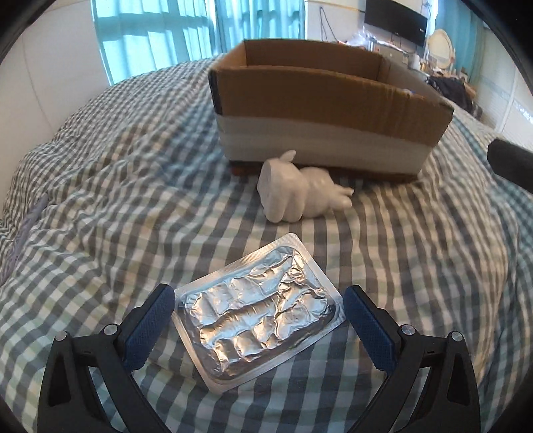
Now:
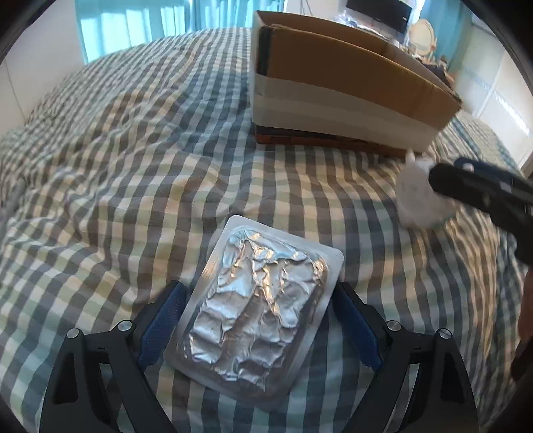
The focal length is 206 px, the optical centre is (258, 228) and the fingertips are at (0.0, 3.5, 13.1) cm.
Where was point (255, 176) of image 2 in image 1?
[217, 208]
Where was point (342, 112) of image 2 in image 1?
[309, 140]
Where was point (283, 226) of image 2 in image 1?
[222, 257]
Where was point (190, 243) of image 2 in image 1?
[155, 263]
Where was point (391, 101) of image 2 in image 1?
[363, 122]
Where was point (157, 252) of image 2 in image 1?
[128, 266]
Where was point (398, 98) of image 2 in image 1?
[371, 117]
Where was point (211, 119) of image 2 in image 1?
[198, 152]
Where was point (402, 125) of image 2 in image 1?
[383, 146]
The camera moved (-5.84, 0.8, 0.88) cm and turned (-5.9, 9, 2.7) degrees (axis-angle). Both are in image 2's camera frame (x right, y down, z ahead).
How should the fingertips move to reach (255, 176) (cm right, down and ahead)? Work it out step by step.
In image 1: (217, 208)
Lens distortion: small
Corrected for the turn = (217, 208) rotated by (5.9, -9, -2.7) degrees = (180, 188)
Parallax in x = 180 - 255 = -75 px
Pixels from centre = 180 - 258 = -78 px
Depth = (focal length × move right - pixels from centre × move ahead) / parallax = (206 × (-5.84) - (-78) × 0.88) / (-75) = (-1203.04 - (-68.64)) / (-75) = -1134.4 / (-75) = 15.1 cm
Right of the camera = (x - centre x) × depth / focal length = (255 - 258) × 15.1 / 206 = -0.2 cm
Down from the camera = (y - centre y) × depth / focal length = (176 - 228) × 15.1 / 206 = -3.8 cm
From the fingertips = (right, down, depth) - fingertips = (-0.2, -3.8, 15.1) - (0.0, 3.5, 13.1) = (-0.2, -7.3, 2.0) cm
Between the fingers? no
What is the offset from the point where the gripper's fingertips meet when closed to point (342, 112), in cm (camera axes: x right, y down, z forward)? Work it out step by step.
In image 1: (309, 140)
Lens distortion: too large to triangulate
Depth ≈ 13.9 cm
Right of the camera ≈ 6.9 cm
Down from the camera ≈ -9.5 cm
From the fingertips = (right, down, depth) - fingertips = (6.9, -9.5, 13.9) - (0.0, 3.5, 13.1) = (6.9, -13.0, 0.8) cm
Between the fingers? no
